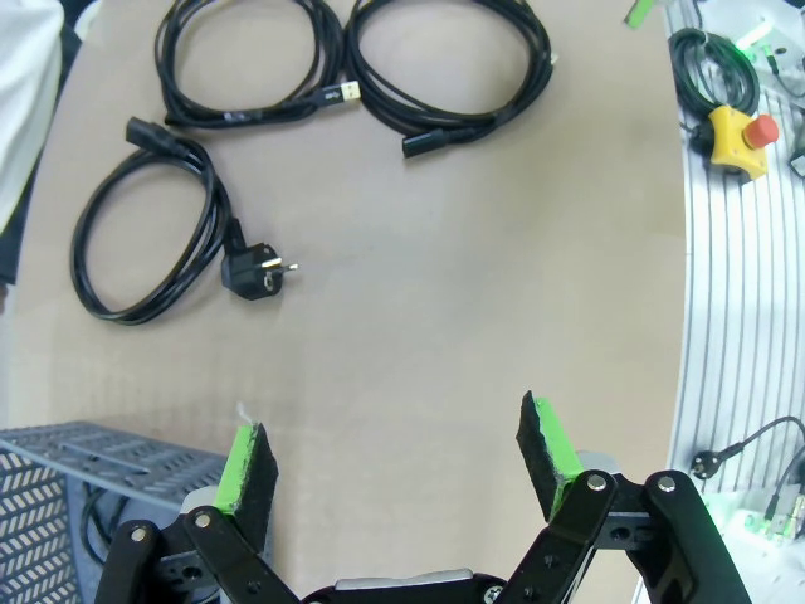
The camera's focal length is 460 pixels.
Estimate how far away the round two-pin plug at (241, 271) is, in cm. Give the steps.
True span ≈ 4.0 cm
Edges: (229, 288), (264, 242)
Span in the image = √((264 - 229)² + (288 - 242)²) = 58 px
Depth = focal length · true span / span in the image = 460 · 4.0 / 58 = 31.7 cm
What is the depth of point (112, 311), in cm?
32.1
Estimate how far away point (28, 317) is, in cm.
32.0
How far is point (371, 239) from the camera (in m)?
0.325
